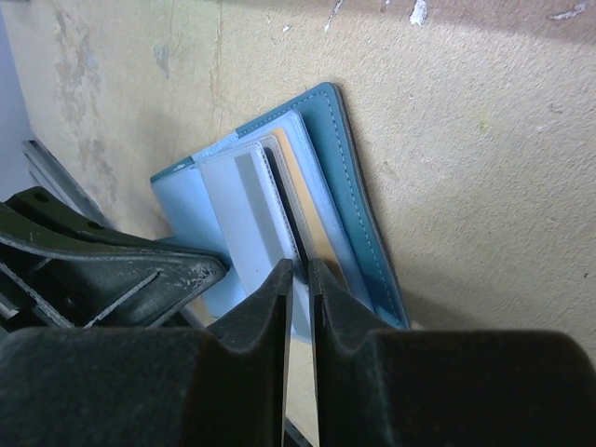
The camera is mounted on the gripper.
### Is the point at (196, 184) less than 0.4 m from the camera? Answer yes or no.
Yes

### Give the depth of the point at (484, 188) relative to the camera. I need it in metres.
Roughly 0.105 m

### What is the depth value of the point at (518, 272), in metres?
Roughly 0.106 m

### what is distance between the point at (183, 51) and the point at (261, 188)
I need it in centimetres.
Roughly 9.2 cm

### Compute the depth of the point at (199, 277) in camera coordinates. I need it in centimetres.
Roughly 19.3 cm

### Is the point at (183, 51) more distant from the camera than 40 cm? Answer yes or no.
No

